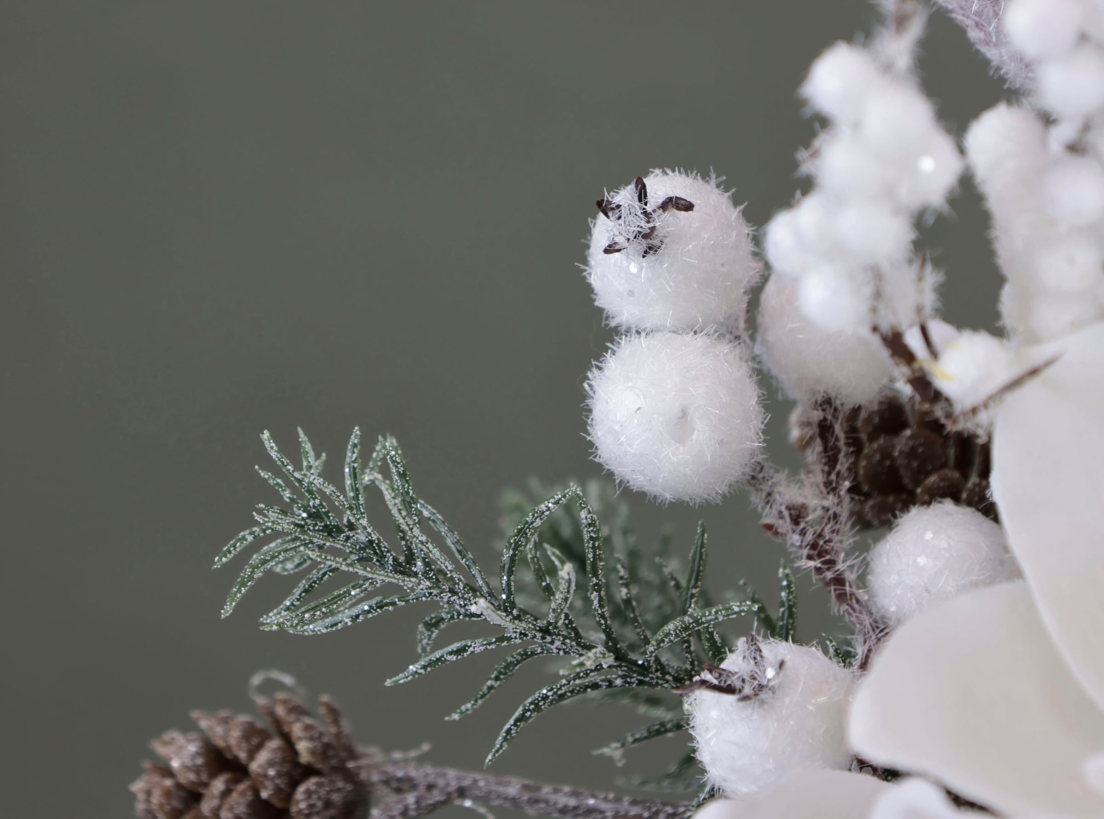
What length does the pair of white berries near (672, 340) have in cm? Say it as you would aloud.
four centimetres
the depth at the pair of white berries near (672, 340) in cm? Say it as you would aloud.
nineteen centimetres
